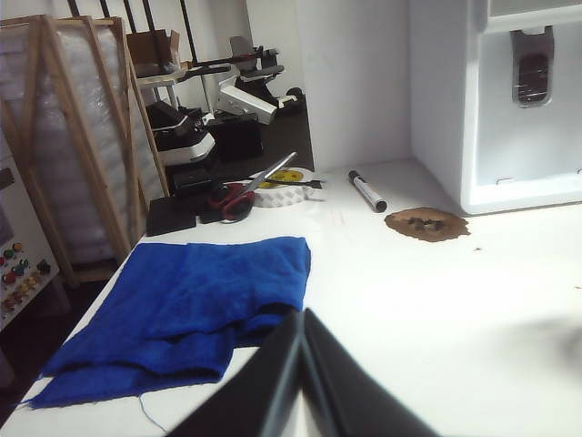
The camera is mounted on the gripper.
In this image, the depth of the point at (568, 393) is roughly 285 millimeters.
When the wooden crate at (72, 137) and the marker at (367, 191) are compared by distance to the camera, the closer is the marker.
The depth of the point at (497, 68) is 474 millimeters.
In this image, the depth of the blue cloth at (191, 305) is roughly 397 millimeters.
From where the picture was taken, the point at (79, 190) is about 2091 millimeters away.
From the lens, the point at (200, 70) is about 4248 millimeters away.
